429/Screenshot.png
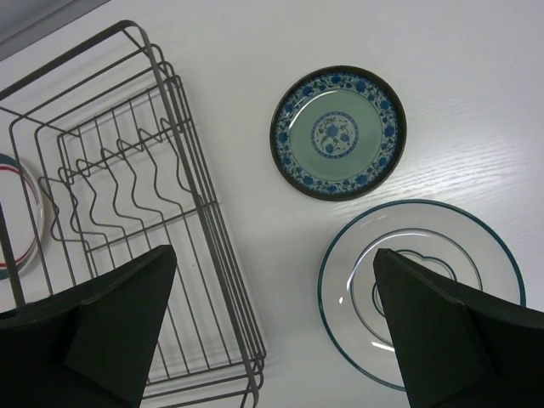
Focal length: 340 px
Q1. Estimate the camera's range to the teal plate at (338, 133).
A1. Approximately 381 mm

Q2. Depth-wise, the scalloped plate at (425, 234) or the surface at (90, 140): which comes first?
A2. The scalloped plate at (425, 234)

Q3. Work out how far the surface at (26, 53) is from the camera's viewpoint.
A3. Approximately 510 mm

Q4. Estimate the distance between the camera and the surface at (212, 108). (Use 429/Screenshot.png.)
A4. Approximately 424 mm

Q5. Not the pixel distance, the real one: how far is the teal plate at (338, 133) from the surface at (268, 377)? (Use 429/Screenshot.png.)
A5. Approximately 302 mm

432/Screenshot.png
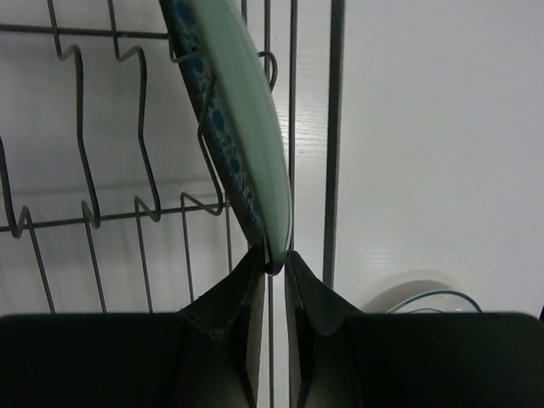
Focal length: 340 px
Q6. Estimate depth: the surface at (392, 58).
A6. Approximately 274 mm

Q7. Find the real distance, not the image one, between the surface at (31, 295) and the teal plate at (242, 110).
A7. Approximately 218 mm

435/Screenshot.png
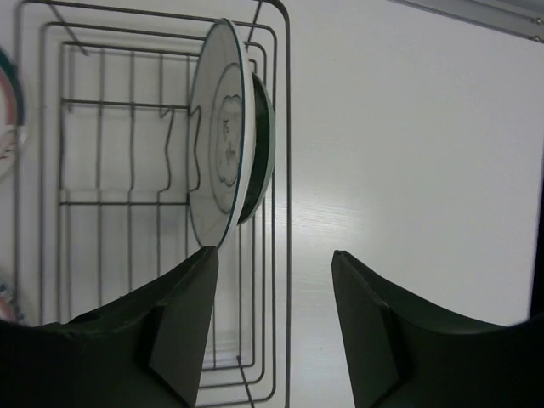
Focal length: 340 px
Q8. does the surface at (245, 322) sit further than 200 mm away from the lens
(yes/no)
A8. Yes

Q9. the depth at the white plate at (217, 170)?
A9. Approximately 309 mm

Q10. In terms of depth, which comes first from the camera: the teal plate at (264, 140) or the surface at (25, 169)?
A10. The teal plate at (264, 140)

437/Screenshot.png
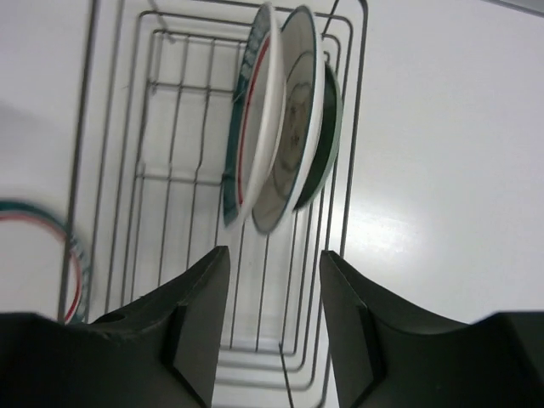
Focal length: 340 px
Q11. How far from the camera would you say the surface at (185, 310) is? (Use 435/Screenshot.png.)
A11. Approximately 99 mm

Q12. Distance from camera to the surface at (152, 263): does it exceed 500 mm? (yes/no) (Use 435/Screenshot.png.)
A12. No

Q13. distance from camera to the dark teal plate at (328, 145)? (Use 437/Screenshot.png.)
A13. Approximately 278 mm

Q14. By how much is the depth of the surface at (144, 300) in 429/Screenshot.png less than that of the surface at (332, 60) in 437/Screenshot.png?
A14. 296 mm

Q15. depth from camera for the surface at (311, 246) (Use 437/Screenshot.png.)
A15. Approximately 414 mm

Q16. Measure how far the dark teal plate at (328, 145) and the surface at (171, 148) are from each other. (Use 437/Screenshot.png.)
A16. Approximately 213 mm

